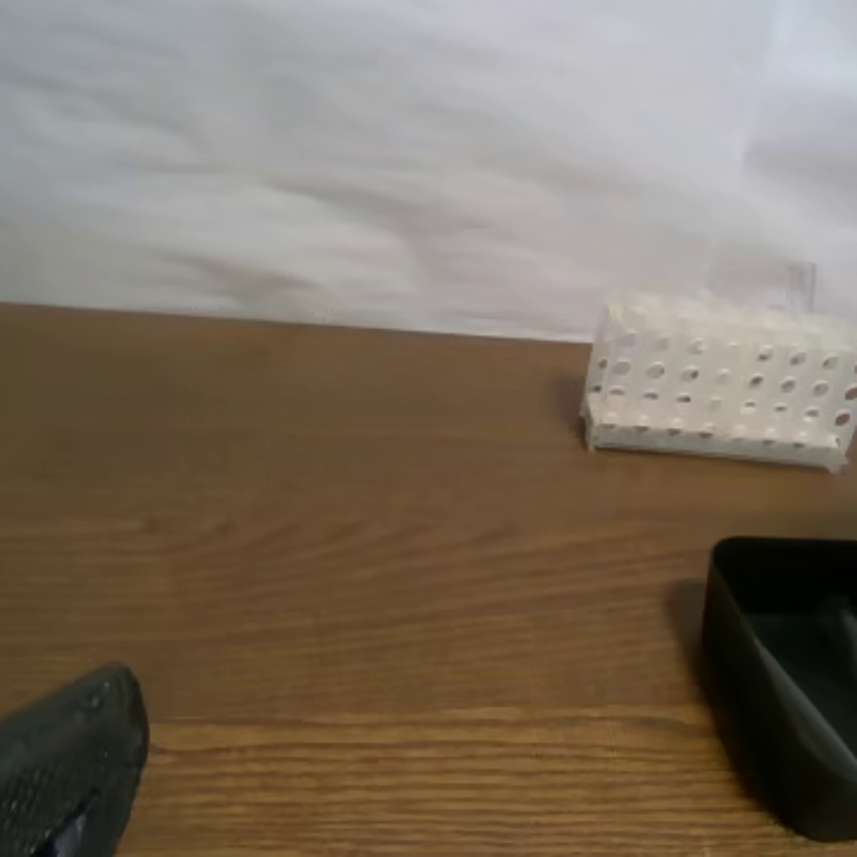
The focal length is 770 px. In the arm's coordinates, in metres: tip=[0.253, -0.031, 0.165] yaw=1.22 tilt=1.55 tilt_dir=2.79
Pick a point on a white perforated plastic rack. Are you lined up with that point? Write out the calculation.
White perforated plastic rack: pixel (729, 382)
Where the gripper would land if lowered vertically: below the picture
Gap right in the picture: about 0.128 m
Gap up in the picture: about 0.386 m
Picture right, in the arm's axes = (cos(yaw), sin(yaw)) = (cos(1.22), sin(1.22)) = (0.344, 0.939)
Picture up, in the arm's axes = (-sin(yaw), cos(yaw)) = (-0.939, 0.344)
Move = gap right * picture right + gap up * picture up = 0.128 * (0.344, 0.939) + 0.386 * (-0.939, 0.344) = (-0.318, 0.253) m
New position = tip + move = (0.253, -0.031) + (-0.318, 0.253) = (-0.065, 0.222) m
Length of the move = sqrt((-0.318)^2 + 0.253^2) = 0.406 m
Lined up (within 0.02 m)? 0.406 >= 0.02, so no
